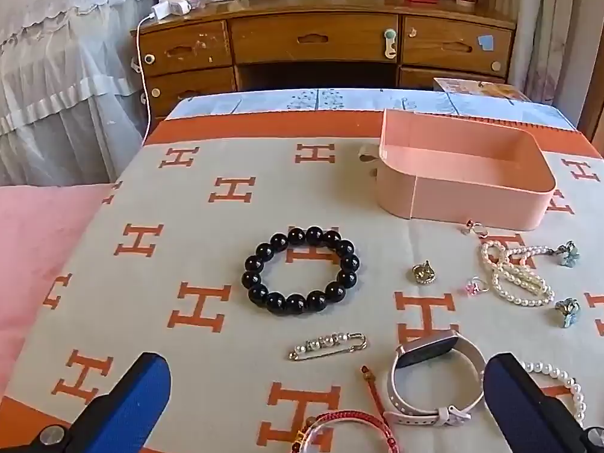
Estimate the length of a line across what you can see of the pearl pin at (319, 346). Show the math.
True span: about 5.6 cm
Edge pixels: (290, 352), (366, 338)
Apparent span = sqrt((366 - 290)^2 + (352 - 338)^2) = 77 px
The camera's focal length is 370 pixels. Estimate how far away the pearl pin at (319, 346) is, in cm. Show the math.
Depth = focal length * true span / apparent span = 370 * 5.6 / 77 = 26.9 cm
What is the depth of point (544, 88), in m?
0.90
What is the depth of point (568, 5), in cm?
67.8
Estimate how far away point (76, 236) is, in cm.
55.2
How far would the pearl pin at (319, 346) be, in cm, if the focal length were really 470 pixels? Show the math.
Depth = focal length * true span / apparent span = 470 * 5.6 / 77 = 34.2 cm
